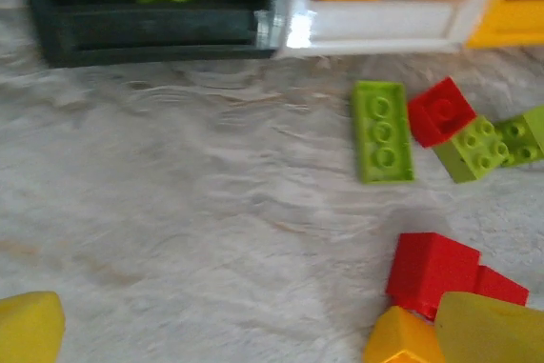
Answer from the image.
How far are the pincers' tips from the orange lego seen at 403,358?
14.8 cm

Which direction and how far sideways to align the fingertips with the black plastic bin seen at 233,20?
Left: 0.8 cm

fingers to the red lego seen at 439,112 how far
19.5 cm

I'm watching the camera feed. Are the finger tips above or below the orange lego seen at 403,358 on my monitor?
Above

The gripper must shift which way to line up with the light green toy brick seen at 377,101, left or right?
Right

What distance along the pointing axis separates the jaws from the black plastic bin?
13.5 cm

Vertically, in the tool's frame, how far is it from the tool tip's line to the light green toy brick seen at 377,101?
Up: 1.1 cm

